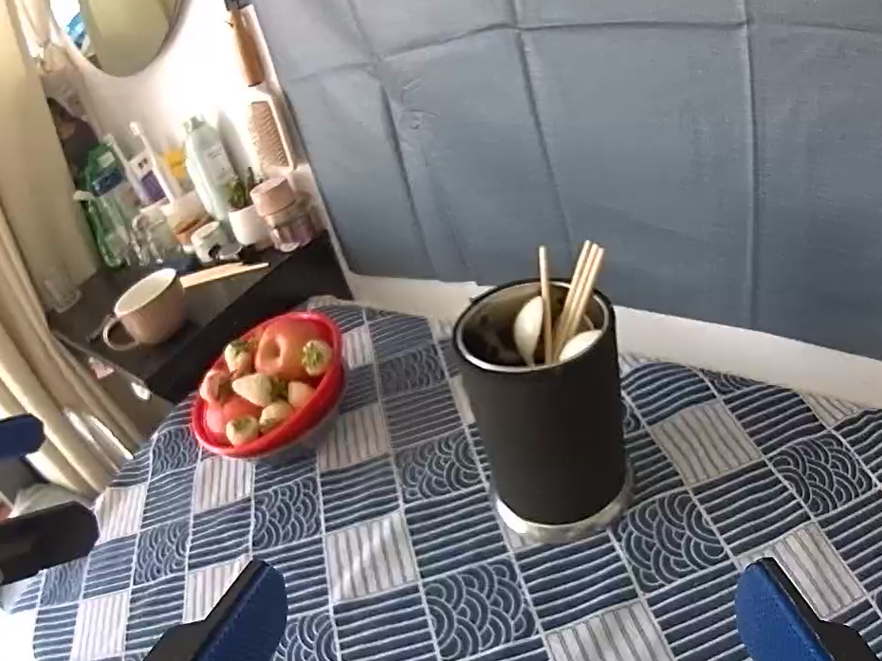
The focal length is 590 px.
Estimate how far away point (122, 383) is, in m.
1.05
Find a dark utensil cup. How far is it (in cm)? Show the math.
Position in the image: (550, 422)
Edges: (474, 416), (621, 404)
Span in pixels = sqrt((621 - 474)**2 + (416 - 404)**2) = 147 px
Physical span ~ 9.7 cm
Depth = focal length * physical span / span in pixels = 590 * 9.7 / 147 = 38.9 cm
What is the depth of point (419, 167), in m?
0.63
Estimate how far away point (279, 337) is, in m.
0.53
